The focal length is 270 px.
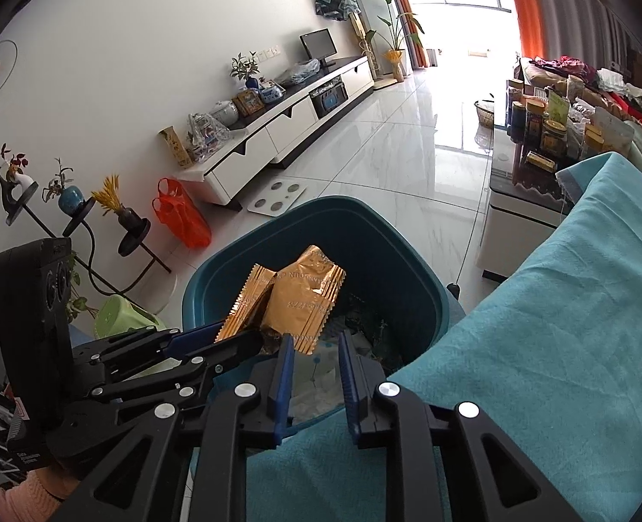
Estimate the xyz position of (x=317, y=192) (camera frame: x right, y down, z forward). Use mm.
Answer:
(-15, -371, 1395)

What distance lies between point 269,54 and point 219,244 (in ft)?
5.233

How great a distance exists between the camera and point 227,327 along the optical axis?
0.478ft

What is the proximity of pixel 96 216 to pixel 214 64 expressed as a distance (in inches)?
48.34

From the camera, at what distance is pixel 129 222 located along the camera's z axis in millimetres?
1035

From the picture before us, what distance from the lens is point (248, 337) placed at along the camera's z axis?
140mm

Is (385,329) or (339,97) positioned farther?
(339,97)

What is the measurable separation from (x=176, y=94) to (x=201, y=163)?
1.771ft

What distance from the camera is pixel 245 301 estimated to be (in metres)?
0.148

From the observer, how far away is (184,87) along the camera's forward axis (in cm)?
123.9

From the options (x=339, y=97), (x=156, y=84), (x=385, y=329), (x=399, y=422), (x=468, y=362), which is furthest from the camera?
(x=339, y=97)

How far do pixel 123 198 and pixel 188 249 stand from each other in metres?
0.532

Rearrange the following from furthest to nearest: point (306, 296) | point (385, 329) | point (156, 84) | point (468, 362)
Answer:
point (156, 84)
point (385, 329)
point (306, 296)
point (468, 362)

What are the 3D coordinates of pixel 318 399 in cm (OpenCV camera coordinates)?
(-0.2, 12.9, 22.3)

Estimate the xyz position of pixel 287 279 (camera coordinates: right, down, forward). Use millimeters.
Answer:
(-19, 10, 149)

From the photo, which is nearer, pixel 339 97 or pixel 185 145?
pixel 185 145

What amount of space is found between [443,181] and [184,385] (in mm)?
1367

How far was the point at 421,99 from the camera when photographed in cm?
190.1

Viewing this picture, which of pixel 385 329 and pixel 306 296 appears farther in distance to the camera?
pixel 385 329

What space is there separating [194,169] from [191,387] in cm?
147.7

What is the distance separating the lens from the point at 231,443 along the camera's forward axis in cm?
5.1

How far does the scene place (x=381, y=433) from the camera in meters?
0.061

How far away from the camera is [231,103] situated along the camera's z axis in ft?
4.723
